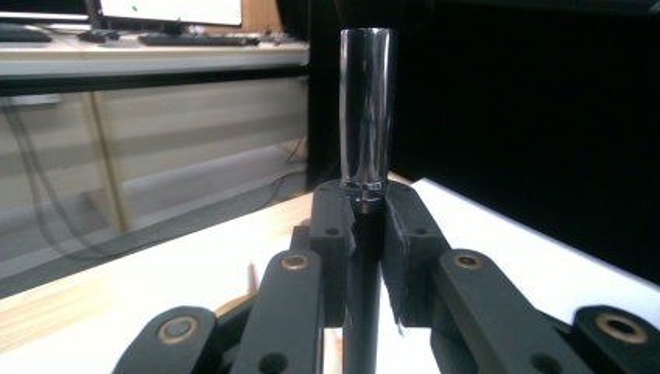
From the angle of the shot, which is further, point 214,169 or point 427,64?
point 214,169

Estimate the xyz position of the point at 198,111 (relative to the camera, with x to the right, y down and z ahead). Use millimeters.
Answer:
(-567, -325, 1448)

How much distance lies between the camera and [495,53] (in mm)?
905

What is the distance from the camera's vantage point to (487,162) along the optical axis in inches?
38.34

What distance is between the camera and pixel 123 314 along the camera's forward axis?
322 mm

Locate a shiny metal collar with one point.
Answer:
(368,109)

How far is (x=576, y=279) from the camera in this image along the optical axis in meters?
0.425

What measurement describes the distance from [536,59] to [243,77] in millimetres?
837

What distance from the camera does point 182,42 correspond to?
4.567 ft

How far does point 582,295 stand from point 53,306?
0.581 meters

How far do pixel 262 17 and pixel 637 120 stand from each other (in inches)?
73.07

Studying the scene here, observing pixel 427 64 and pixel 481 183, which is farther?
pixel 427 64

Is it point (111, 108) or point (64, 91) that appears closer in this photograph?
point (64, 91)

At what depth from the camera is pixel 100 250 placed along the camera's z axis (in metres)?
1.366

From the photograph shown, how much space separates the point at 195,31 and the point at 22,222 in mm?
1079

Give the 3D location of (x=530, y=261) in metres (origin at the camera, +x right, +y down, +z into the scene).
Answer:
(0.267, 0.099, 0.450)

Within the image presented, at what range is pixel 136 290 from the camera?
0.363 m

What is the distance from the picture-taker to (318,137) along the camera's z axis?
147.3 centimetres
